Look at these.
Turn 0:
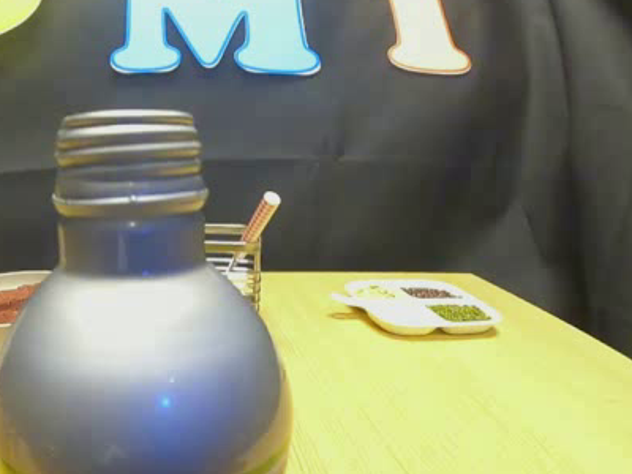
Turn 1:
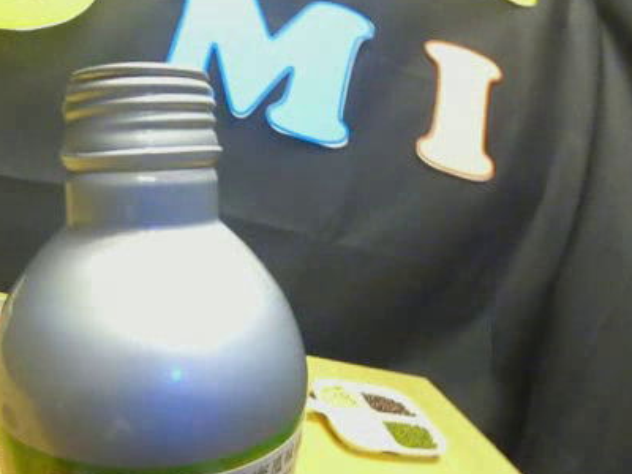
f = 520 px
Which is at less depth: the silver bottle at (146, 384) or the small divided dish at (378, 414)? the silver bottle
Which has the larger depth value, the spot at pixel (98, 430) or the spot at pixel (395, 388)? the spot at pixel (395, 388)
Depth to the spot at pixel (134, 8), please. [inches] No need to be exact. about 27 in
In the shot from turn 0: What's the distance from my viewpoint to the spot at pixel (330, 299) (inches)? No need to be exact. about 23 in
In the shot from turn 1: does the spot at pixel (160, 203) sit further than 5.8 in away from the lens nope
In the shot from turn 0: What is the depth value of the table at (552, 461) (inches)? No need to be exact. about 10 in
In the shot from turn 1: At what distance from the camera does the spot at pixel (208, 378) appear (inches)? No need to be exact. about 3 in
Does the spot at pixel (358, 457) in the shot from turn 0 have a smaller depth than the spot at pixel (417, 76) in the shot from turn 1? yep
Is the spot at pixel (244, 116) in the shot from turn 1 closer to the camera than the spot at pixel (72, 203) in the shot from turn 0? nope
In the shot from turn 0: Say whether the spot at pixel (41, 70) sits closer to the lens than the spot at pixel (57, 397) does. nope
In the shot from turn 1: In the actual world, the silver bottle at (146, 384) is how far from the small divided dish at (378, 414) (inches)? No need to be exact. about 21 in
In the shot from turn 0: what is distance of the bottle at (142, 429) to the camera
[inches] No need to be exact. about 3 in
